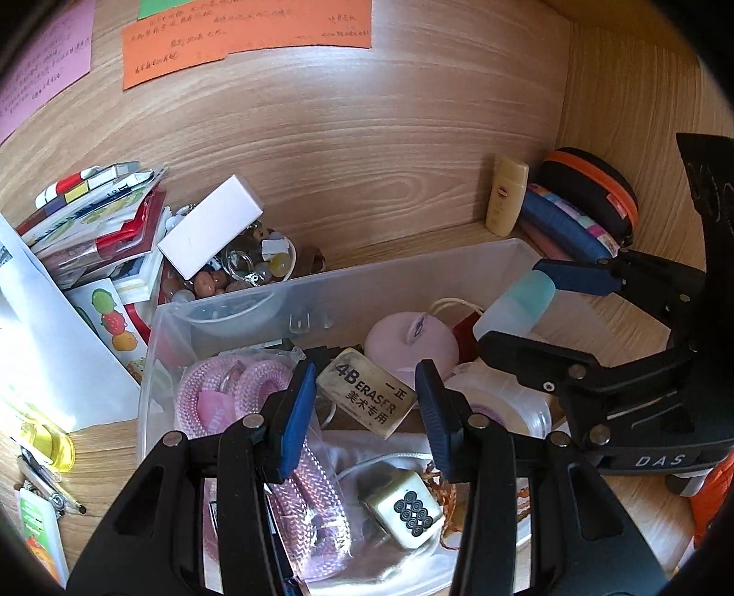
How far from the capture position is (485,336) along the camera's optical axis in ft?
0.365

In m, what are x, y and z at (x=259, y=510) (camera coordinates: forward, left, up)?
(0.045, 0.023, -0.047)

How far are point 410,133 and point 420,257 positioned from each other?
159 mm

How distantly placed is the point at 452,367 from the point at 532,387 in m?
0.061

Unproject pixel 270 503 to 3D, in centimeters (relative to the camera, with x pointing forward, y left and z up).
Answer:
(8.0, 3.6, -7.7)

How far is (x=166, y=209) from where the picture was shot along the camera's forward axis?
0.172m

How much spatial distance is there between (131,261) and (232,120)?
0.133 meters

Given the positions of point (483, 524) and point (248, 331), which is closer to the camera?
point (483, 524)

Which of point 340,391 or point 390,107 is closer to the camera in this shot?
point 340,391

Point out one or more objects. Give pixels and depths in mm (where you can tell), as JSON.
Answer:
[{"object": "pink rope", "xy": [275, 385]}, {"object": "clear plastic bin", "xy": [321, 293]}, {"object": "mahjong tile", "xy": [405, 515], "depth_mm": 89}, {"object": "pink round case", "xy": [412, 344], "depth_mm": 161}, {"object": "eraser", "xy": [367, 398], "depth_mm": 111}]

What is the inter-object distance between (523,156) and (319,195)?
29.4 cm

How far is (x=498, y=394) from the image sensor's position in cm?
11.2

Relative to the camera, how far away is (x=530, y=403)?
0.352 ft

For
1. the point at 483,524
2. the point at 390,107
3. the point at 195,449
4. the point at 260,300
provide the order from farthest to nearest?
the point at 390,107, the point at 260,300, the point at 195,449, the point at 483,524

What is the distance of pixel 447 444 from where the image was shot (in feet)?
0.234

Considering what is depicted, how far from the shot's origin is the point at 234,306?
15.3 centimetres

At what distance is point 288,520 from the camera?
0.077 metres

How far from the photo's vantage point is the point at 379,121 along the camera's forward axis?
227mm
